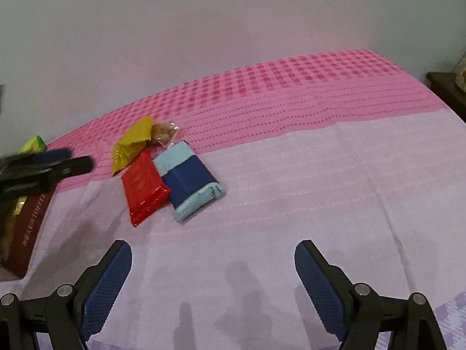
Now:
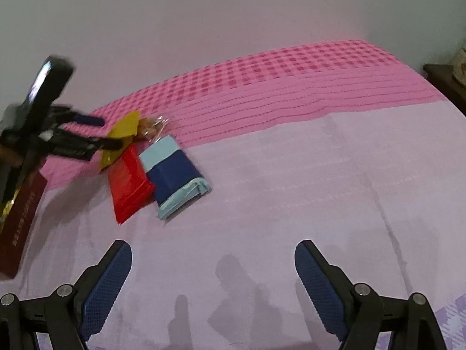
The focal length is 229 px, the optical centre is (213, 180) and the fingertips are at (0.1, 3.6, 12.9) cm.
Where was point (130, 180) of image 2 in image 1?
[145, 183]
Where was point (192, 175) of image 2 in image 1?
[207, 179]
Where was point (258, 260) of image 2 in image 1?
[268, 262]
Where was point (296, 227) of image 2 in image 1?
[306, 231]
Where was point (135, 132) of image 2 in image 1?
[149, 137]
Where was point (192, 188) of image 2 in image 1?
[208, 192]
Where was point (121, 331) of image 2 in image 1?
[132, 331]
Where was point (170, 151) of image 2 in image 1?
[185, 157]
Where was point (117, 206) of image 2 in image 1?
[132, 209]
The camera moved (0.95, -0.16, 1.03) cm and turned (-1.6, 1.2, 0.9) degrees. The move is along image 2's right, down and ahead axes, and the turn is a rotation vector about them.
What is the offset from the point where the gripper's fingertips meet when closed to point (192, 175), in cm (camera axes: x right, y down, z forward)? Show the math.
Same point in image 1: (207, 179)
Lens distortion: small
Corrected for the turn = (207, 179) rotated by (1.6, -1.2, -0.9) degrees = (202, 173)
Disparity in x = 202 - 192 = 10 px
Pixels from centre = 202 - 213 = -11 px
Depth = (focal length · move right - pixels from centre · move ahead) / disparity = (229 · 0.95 - (-11) · 1.03) / 10 = (217.55 - (-11.33)) / 10 = 228.88 / 10 = 22.9 cm
Right of the camera = (x - centre x) · depth / focal length = (192 - 213) · 22.9 / 229 = -2.1 cm
Down from the camera = (y - centre y) · depth / focal length = (175 - 180) · 22.9 / 229 = -0.5 cm
From the fingertips = (right, down, depth) - fingertips = (-2.1, -0.5, 22.9) - (0.1, 3.6, 12.9) = (-2.2, -4.1, 10.0) cm
Would closing now pinch that exact spot? no
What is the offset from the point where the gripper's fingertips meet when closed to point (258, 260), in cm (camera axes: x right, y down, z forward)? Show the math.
Same point in image 1: (268, 262)
Lens distortion: small
Corrected for the turn = (268, 262) rotated by (1.6, -1.2, -0.9) degrees = (264, 254)
Disparity in x = 264 - 258 = 6 px, too small to triangulate
Estimated depth ≈ 16.8 cm
Right of the camera ≈ 3.5 cm
Down from the camera ≈ 6.3 cm
From the fingertips = (right, down, depth) - fingertips = (3.5, 6.3, 16.8) - (0.1, 3.6, 12.9) = (3.4, 2.7, 3.9) cm
Would closing now pinch that exact spot? no
